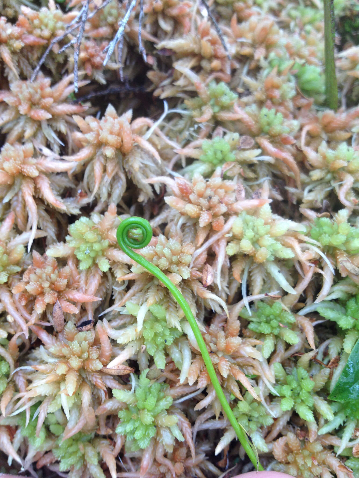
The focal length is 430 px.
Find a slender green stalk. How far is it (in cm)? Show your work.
Position in the image: (185, 308)
Edges: (128, 218), (262, 469)
Apparent size = sqrt((262 - 128)^2 + (469 - 218)^2) = 285 px
Real size ≈ 5.5 cm
Distance from the camera = focal length * real size / apparent size = 430 * 5.5 / 285 = 8.3 cm
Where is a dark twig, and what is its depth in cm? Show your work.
Position in the image: (111, 92)
Edges: (74, 100), (142, 86)
Apparent size = sqrt((142 - 74)^2 + (100 - 86)^2) = 69 px
Real size ≈ 1.8 cm
Distance from the camera = focal length * real size / apparent size = 430 * 1.8 / 69 = 11.2 cm
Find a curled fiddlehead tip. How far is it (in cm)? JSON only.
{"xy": [134, 233], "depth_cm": 8.6}
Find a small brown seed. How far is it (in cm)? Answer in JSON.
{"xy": [58, 317], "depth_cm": 9.2}
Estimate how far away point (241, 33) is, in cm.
11.0
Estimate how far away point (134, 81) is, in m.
0.11
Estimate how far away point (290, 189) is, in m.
0.10
